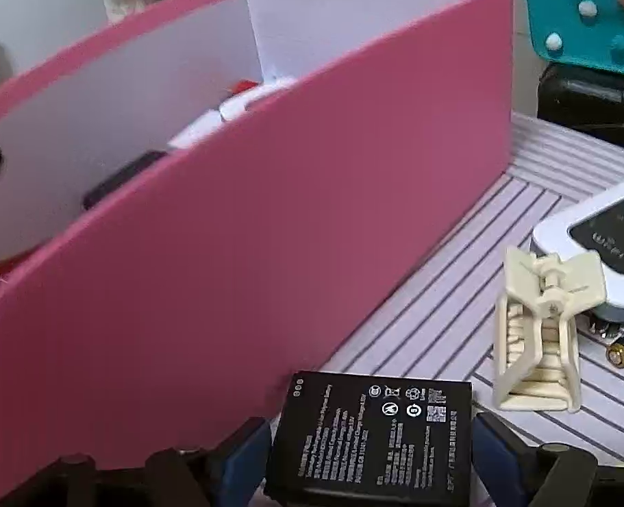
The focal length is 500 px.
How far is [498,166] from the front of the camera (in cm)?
27.1

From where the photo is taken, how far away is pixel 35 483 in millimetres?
75

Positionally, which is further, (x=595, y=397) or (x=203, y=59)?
(x=203, y=59)

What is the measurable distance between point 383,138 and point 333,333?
0.258ft

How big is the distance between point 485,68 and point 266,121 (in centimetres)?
13.4

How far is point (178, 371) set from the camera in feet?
0.471

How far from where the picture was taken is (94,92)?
0.957ft

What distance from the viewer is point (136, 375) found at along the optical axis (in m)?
0.131

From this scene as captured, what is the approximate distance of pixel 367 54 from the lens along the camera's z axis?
15.7 centimetres

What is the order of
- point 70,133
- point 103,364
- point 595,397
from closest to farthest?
point 103,364 < point 595,397 < point 70,133

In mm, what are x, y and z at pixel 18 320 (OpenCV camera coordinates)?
(-66, 13, 100)

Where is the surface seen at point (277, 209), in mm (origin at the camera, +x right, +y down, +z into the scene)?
(-10, -13, 152)

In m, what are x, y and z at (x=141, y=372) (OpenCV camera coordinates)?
(-0.047, 0.031, 0.133)

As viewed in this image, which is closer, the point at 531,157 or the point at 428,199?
the point at 428,199

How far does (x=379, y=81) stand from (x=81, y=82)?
0.683ft

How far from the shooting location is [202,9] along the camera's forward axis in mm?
325

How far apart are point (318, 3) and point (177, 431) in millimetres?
274

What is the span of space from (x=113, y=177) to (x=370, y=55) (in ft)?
0.712

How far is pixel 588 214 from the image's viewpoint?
0.712ft

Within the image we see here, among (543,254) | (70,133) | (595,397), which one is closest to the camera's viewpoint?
(595,397)

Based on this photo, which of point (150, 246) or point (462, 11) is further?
point (462, 11)

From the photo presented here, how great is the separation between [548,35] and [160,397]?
781 millimetres

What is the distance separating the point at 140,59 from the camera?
1.007 feet
